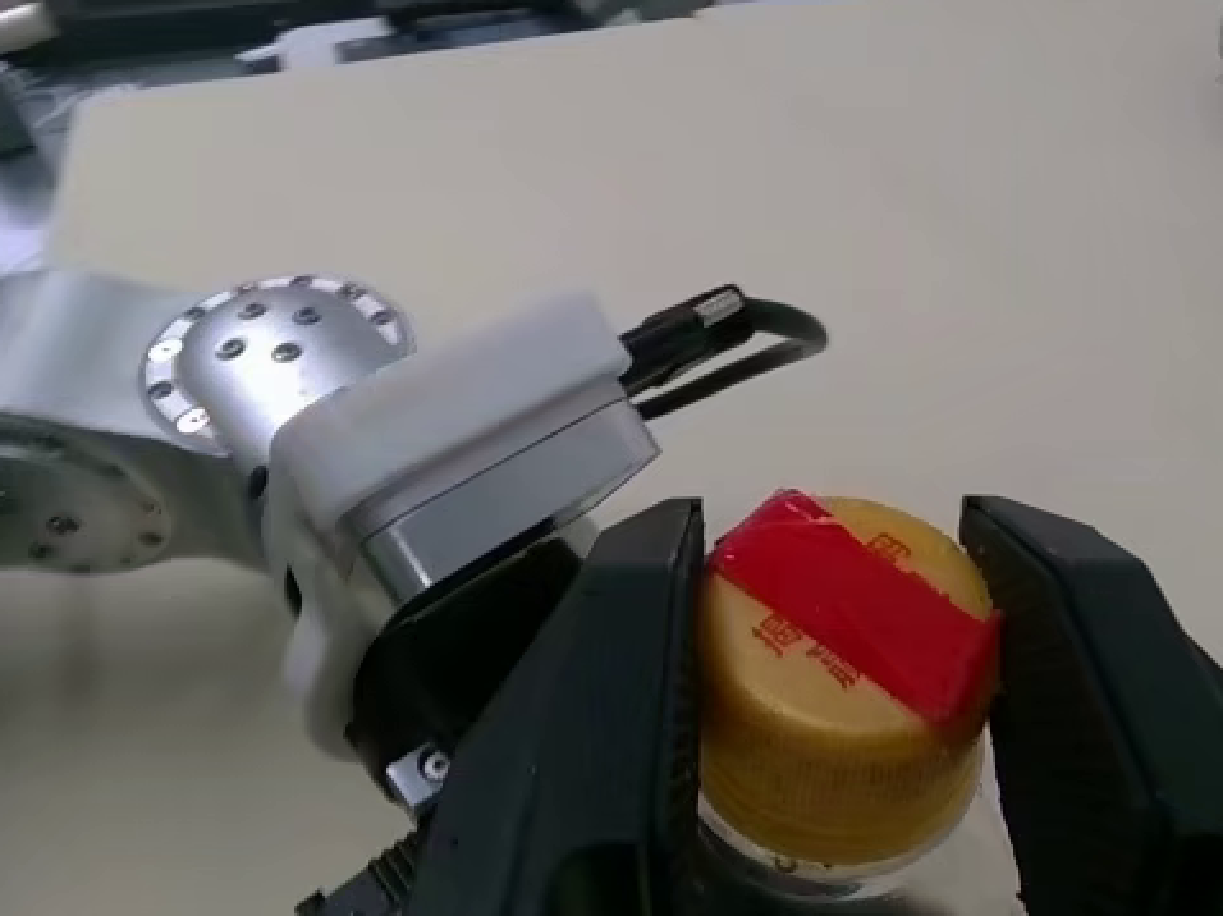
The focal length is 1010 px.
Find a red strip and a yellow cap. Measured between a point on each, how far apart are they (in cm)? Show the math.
Red strip: pixel (873, 612), depth ~ 8.5 cm
Yellow cap: pixel (822, 768), depth ~ 7.9 cm
Gap across the image ~ 1.2 cm
Depth gap = 8.5 - 7.9 = 0.6 cm
Distance = sqrt(gap across the image**2 + depth gap**2) = sqrt(1.2**2 + 0.6**2) = 1.3 cm
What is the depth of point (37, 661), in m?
0.28
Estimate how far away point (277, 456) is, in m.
0.13
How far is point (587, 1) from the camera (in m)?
1.02
